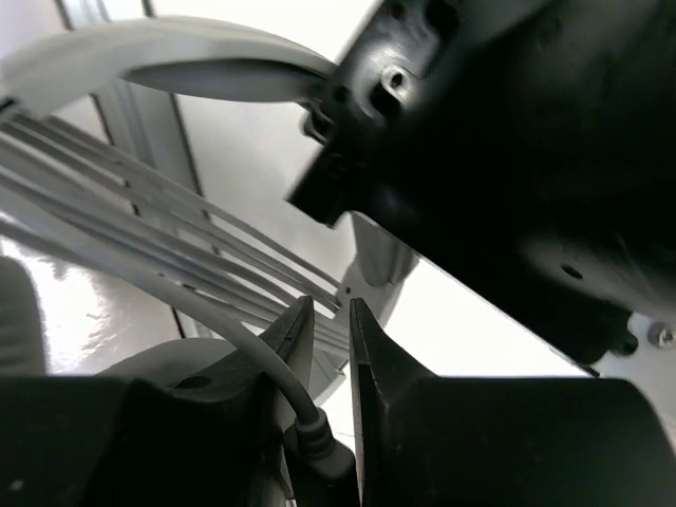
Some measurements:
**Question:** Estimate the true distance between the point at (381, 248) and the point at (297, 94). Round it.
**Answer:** Approximately 0.09m

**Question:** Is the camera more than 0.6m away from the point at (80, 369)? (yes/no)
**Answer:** No

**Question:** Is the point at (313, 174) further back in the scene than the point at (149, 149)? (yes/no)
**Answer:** No

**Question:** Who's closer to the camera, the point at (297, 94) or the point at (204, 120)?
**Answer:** The point at (297, 94)

